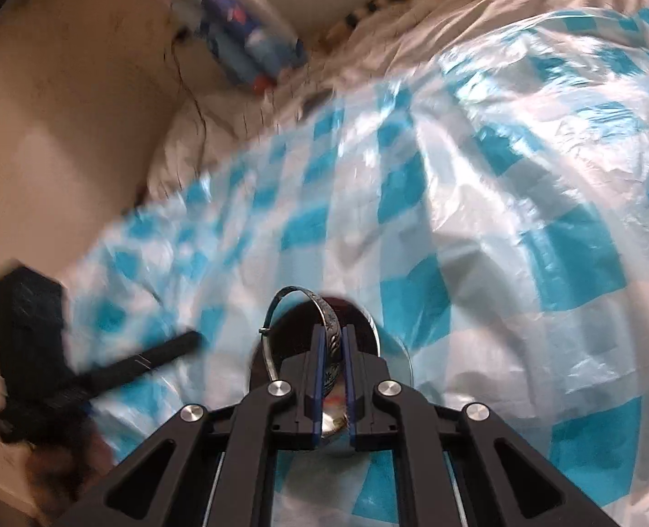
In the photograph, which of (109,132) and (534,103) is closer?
(534,103)

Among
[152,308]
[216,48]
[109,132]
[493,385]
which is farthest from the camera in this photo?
[109,132]

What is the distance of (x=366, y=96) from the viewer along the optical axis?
0.400m

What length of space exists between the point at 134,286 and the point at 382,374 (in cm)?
47.8

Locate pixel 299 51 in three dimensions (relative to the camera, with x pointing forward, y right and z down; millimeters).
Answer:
(634, -75, -602)

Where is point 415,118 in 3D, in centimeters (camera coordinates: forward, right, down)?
(26.5, 9.8, -15.8)

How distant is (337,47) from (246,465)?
0.833 m

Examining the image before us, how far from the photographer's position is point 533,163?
14.6 centimetres

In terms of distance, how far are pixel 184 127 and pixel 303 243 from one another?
0.654 metres

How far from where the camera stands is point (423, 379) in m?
0.146

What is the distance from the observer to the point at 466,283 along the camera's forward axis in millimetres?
146

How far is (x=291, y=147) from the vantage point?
44.6 cm

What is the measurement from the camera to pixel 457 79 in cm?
24.7

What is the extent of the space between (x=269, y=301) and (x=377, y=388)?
0.650 feet

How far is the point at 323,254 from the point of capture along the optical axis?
258 mm

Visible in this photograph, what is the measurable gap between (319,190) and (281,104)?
1.474ft

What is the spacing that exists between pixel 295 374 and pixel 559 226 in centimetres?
15.9

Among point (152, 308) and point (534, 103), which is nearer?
point (534, 103)

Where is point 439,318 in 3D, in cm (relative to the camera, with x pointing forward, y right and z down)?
(15.8, 6.9, 3.3)

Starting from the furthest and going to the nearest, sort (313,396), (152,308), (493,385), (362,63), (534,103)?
(362,63) → (152,308) → (534,103) → (493,385) → (313,396)

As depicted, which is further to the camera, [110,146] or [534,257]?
[110,146]

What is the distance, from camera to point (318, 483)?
13.8 cm

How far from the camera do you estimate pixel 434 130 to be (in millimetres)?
233
